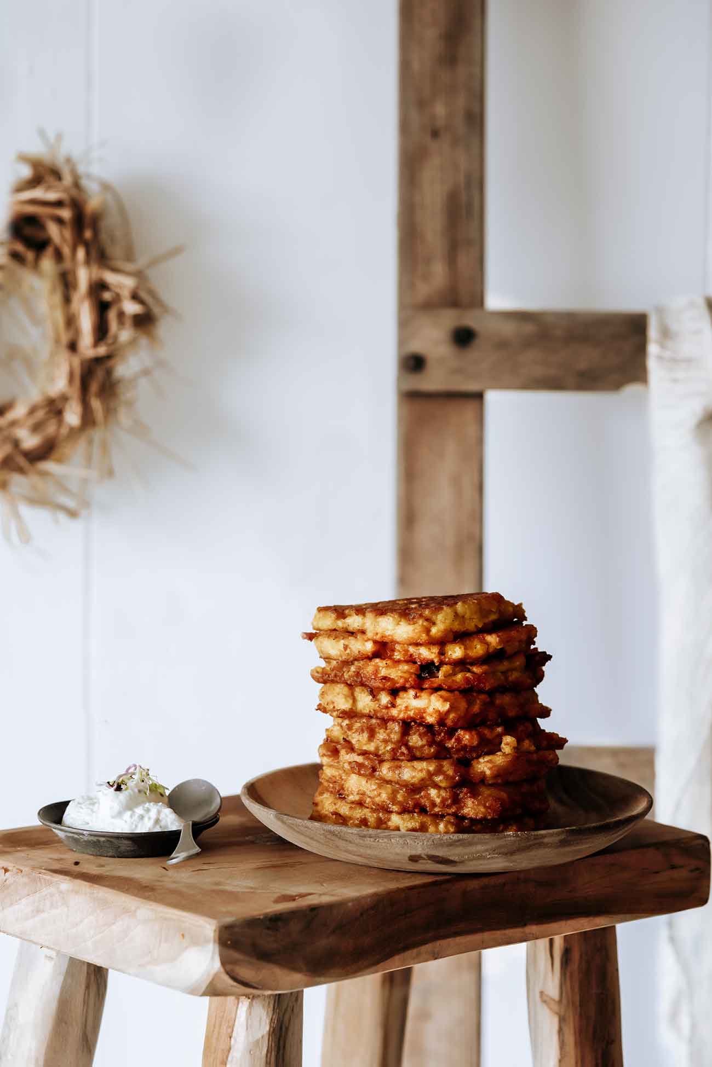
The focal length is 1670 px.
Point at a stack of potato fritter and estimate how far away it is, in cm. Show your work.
Position in the image: (432, 715)
Edge pixels: (366, 604), (501, 830)
Size in the image = √((501 - 366)² + (830 - 604)²) = 263 px
Real size ≈ 16.1 cm
Distance = focal length · real size / size in the image = 1670 · 16.1 / 263 = 102.2 cm
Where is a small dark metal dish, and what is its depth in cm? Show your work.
Position in the image: (112, 836)
Edge pixels: (41, 824), (214, 824)
Size in the image = 214 - 41 = 173 px
Real size ≈ 10.6 cm
Distance = focal length · real size / size in the image = 1670 · 10.6 / 173 = 102.3 cm
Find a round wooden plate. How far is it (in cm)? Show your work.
Position in the image: (458, 853)
Edge pixels: (253, 814), (644, 817)
Size in the image = √((644 - 253)² + (817 - 814)²) = 391 px
Real size ≈ 22.8 cm
Distance = focal length · real size / size in the image = 1670 · 22.8 / 391 = 97.4 cm
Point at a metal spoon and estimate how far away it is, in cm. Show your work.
Position in the image: (192, 811)
Edge pixels: (179, 862), (201, 778)
Size in the image = √((201 - 179)² + (862 - 778)²) = 87 px
Real size ≈ 5.8 cm
Distance = focal length · real size / size in the image = 1670 · 5.8 / 87 = 111.3 cm
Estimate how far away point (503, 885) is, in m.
0.997
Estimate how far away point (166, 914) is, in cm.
91.7
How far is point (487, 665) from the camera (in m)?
1.033
